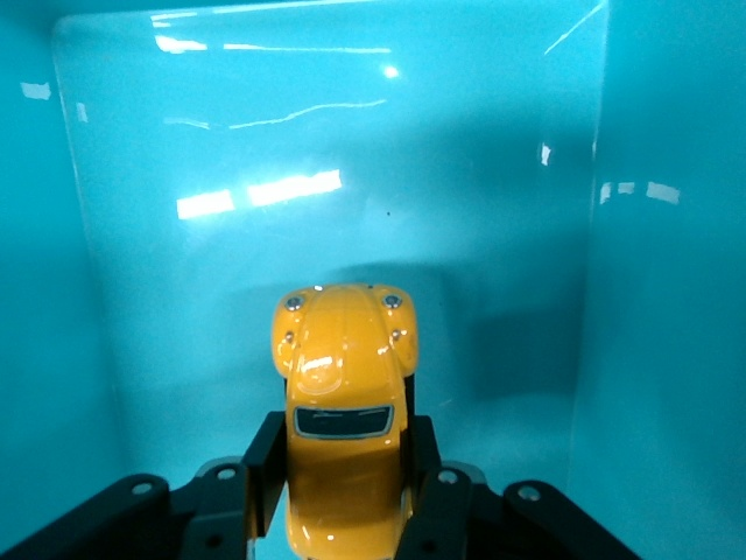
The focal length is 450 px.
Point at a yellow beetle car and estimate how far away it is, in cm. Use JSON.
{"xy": [342, 403], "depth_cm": 13.8}
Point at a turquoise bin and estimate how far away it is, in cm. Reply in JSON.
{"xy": [653, 303], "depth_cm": 16.9}
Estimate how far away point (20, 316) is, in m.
0.165
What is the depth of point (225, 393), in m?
0.216
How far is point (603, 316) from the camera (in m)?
0.194
